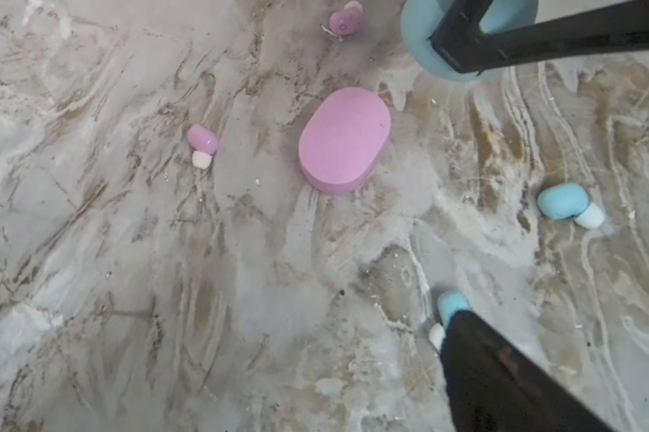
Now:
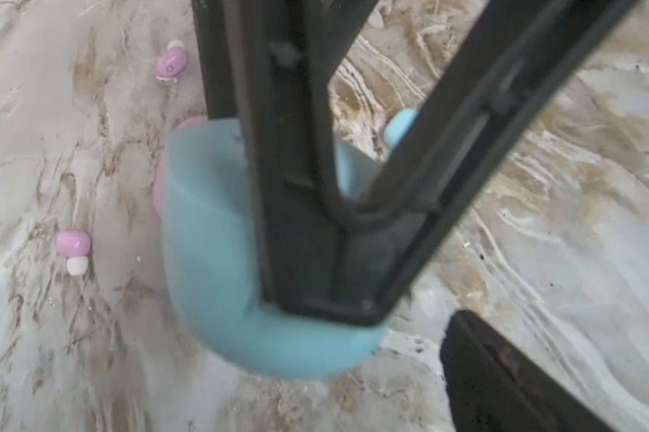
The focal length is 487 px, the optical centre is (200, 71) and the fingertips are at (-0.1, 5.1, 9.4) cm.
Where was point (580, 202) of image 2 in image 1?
out of view
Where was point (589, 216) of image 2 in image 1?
out of view
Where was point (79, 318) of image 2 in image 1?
[188, 203]
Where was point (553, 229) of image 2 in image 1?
out of view
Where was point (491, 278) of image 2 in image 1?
[589, 364]
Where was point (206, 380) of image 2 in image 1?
[291, 310]
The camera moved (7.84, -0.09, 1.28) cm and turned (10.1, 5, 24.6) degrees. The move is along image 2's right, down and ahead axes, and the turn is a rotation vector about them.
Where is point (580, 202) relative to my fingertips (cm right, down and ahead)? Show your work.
Same point in image 1: out of view, so can't triangulate
Depth ≈ 20.4 cm
Right of the camera ≈ 16.0 cm
Down from the camera ≈ 5.1 cm
Offset = (right, down, depth) − fingertips = (16.0, 5.1, 20.4) − (-0.1, 5.1, 9.4) = (16.1, 0.0, 11.0) cm
Is that point where the fingertips would close? no
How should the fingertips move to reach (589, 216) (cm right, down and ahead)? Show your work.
Same point in image 1: out of view, so can't triangulate
Depth ≈ 20.1 cm
Right of the camera ≈ 16.1 cm
Down from the camera ≈ 5.6 cm
Offset = (right, down, depth) − fingertips = (16.1, 5.6, 20.1) − (-0.1, 5.1, 9.4) = (16.2, 0.5, 10.7) cm
Is that point where the fingertips would close? no
